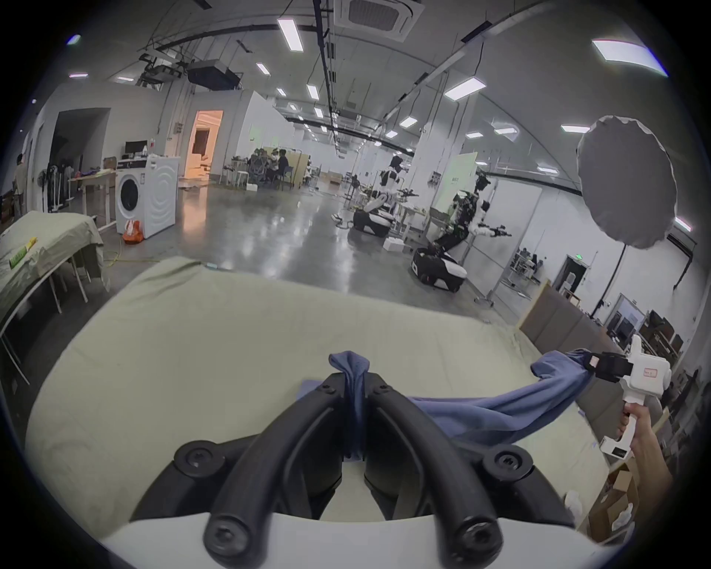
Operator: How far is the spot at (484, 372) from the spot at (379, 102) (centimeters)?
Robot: 866.7
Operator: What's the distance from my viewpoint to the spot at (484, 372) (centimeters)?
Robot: 64.6
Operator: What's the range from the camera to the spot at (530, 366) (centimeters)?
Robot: 73.6
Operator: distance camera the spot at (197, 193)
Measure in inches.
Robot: 139.2
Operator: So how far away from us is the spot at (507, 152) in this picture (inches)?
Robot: 241.5
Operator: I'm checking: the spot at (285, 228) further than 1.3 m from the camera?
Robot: Yes
